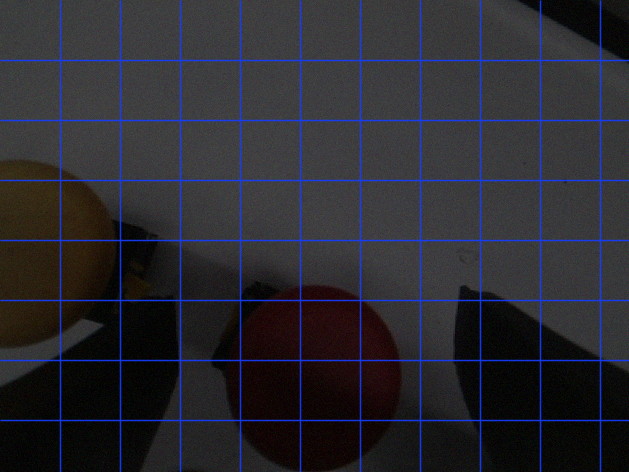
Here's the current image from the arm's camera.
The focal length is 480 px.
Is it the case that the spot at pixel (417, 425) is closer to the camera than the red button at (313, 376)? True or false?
False

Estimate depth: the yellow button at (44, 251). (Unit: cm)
9.8 cm

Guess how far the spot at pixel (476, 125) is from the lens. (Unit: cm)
20.6 cm

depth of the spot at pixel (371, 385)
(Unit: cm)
10.6 cm

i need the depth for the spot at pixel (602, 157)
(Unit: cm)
21.5 cm

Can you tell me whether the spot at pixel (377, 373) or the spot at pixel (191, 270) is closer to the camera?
The spot at pixel (377, 373)

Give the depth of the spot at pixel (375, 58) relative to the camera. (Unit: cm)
20.2 cm

